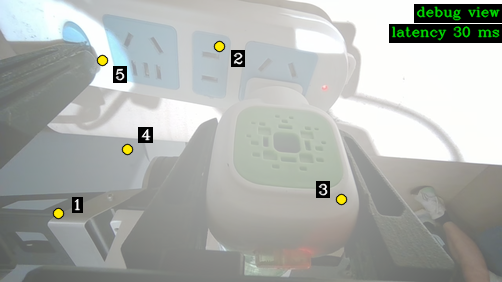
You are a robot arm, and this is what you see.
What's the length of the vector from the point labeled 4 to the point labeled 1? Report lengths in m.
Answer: 0.819 m
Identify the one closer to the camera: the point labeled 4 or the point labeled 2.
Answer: The point labeled 2
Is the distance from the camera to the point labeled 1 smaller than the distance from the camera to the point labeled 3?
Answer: No
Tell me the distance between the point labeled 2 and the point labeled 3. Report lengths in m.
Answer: 0.095 m
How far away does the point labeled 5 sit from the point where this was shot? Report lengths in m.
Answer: 0.144 m
